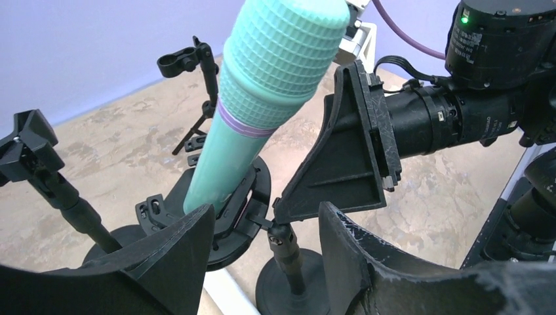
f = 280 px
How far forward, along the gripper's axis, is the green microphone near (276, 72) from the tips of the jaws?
I'd say 1 centimeter.
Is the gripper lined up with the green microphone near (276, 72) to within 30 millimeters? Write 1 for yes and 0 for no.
0
